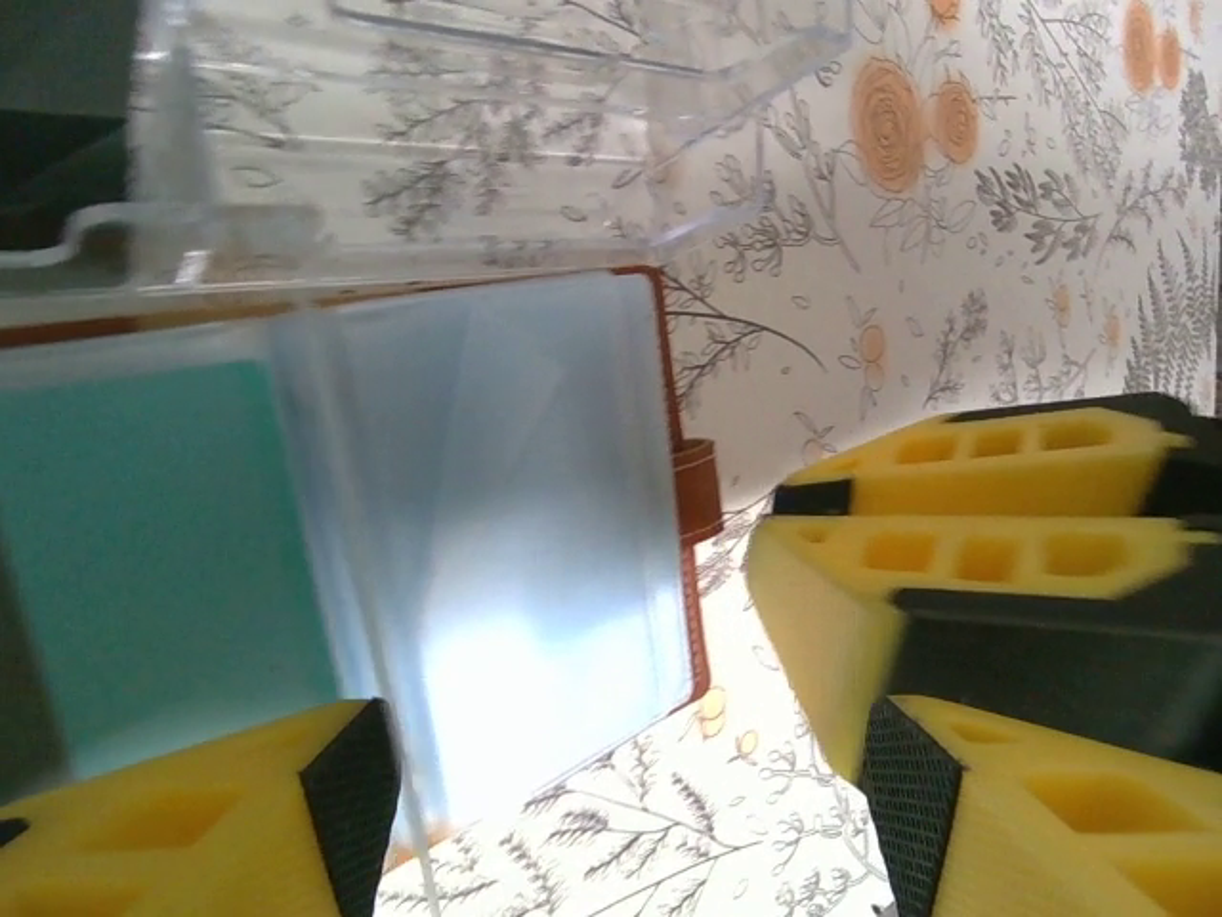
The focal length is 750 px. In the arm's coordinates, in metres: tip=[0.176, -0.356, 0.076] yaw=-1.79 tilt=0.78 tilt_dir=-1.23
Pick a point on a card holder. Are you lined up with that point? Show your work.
Card holder: pixel (573, 478)
Where the gripper would land if lowered vertically: (452, 643)
Error right in the picture ≈ 0.026 m
Error up in the picture ≈ 0.027 m
Picture right, in the arm's axes = (cos(yaw), sin(yaw)) = (cos(-1.79), sin(-1.79)) = (-0.217, -0.976)
Picture up, in the arm's axes = (-sin(yaw), cos(yaw)) = (0.976, -0.217)
Move = error right × picture right + error up × picture up = 0.026 × (-0.217, -0.976) + 0.027 × (0.976, -0.217) = (0.021, -0.031) m
Goal = tip + move = (0.176, -0.356) + (0.021, -0.031) = (0.197, -0.387) m
Length of the move = √(0.021² + (-0.031)²) = 0.037 m
Lined up (within 0.02 m)? 0.037 ≥ 0.02, so no
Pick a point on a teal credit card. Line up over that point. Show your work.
Teal credit card: pixel (134, 554)
Where the gripper would land if lowered vertically: (452, 643)
Error right in the picture ≈ -0.046 m
Error up in the picture ≈ 0.022 m
Picture right, in the arm's axes = (cos(yaw), sin(yaw)) = (cos(-1.79), sin(-1.79)) = (-0.217, -0.976)
Picture up, in the arm's axes = (-sin(yaw), cos(yaw)) = (0.976, -0.217)
Move = error right × picture right + error up × picture up = -0.046 × (-0.217, -0.976) + 0.022 × (0.976, -0.217) = (0.031, 0.040) m
Goal = tip + move = (0.176, -0.356) + (0.031, 0.040) = (0.207, -0.316) m
Length of the move = √(0.031² + 0.040²) = 0.051 m
Lined up to begin with (within 0.02 m)? 0.051 ≥ 0.02, so no
